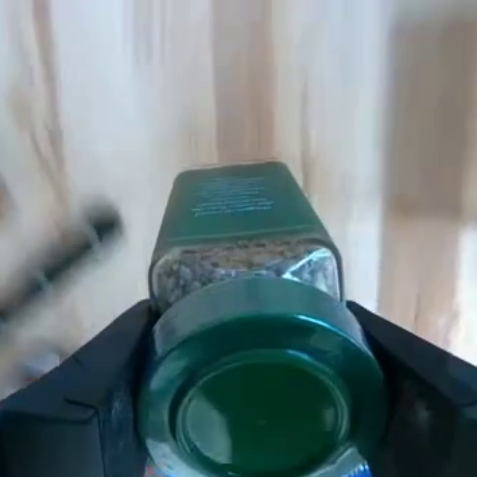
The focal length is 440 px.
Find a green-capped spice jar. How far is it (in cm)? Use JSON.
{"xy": [249, 291], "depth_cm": 7.5}
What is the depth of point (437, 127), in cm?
22.3
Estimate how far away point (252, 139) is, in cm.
22.9
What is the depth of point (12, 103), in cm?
22.8
